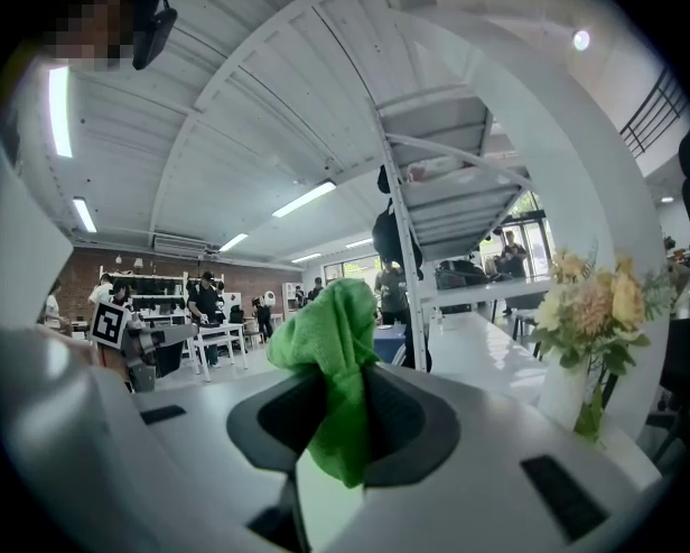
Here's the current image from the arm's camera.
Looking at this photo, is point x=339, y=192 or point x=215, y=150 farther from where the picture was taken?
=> point x=339, y=192
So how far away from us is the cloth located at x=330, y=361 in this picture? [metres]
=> roughly 0.10 metres
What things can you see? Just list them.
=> Green cloth, gripper jaws, flowers in a white vase, shelves, tables, people, ceiling lights, brick wall.
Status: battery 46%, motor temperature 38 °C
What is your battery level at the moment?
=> My battery is at 46%.
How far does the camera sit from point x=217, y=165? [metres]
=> roughly 1.71 metres
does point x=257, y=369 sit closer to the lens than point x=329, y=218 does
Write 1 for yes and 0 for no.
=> 1
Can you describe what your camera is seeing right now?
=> My gripper is holding a green cloth in a bright, busy room with people, white tables, a shelving unit and a vase of flowers.
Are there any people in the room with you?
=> Yes, several people.
